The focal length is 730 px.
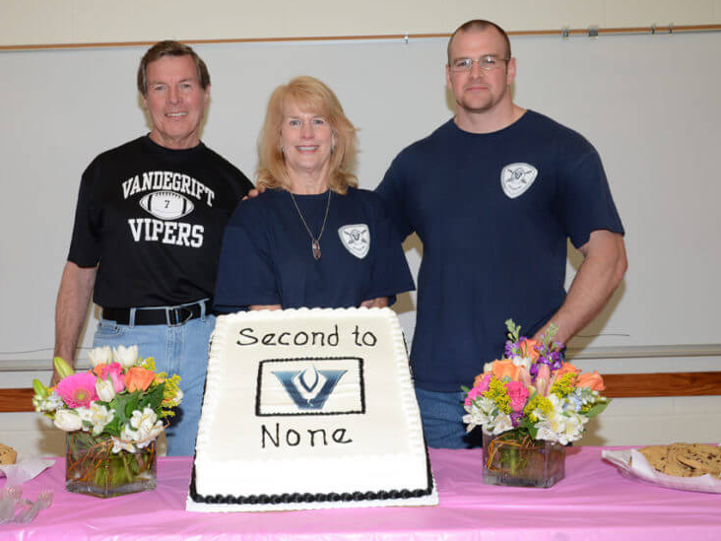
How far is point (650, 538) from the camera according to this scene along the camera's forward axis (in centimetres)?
138

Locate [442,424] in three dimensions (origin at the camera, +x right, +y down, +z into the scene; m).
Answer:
(0.25, 0.47, 2.26)

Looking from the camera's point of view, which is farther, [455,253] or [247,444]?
[455,253]

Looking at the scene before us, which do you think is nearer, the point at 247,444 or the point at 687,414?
the point at 247,444

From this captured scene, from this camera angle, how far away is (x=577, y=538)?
1.37 m

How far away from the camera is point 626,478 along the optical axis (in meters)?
1.71

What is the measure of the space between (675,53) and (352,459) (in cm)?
306

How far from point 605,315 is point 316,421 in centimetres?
247

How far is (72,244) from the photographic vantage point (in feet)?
8.32

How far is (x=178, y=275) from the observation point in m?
2.40

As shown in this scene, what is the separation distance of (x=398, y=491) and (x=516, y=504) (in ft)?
0.77

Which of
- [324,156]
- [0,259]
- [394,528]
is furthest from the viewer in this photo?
[0,259]

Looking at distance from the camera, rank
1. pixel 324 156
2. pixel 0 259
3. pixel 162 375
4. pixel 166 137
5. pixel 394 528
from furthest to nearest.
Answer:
1. pixel 0 259
2. pixel 166 137
3. pixel 324 156
4. pixel 162 375
5. pixel 394 528

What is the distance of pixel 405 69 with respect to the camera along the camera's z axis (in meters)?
3.64

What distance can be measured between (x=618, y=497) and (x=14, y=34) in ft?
11.1

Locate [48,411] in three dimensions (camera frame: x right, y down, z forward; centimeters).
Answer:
(-67, 30, 153)

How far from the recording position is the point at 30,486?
1626 mm

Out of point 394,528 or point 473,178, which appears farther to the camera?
point 473,178

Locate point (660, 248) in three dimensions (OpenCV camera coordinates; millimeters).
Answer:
(1459, -106, 3700)

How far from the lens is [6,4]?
11.5 feet

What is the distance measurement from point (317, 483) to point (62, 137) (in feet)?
8.86

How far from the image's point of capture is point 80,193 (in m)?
2.54

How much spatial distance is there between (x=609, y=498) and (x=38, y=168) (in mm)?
3023
